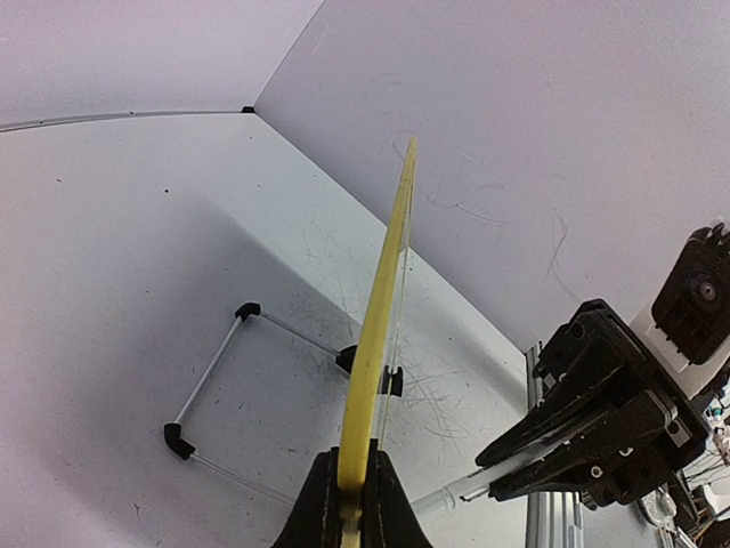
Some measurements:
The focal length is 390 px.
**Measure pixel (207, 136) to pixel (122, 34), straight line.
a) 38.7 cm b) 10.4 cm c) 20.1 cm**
c) 20.1 cm

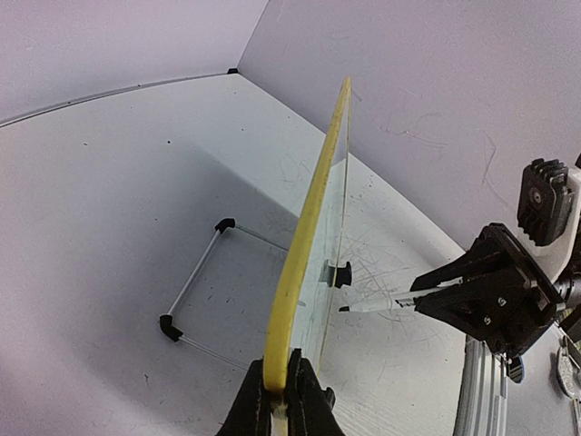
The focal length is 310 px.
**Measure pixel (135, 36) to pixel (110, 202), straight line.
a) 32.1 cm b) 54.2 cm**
a) 32.1 cm

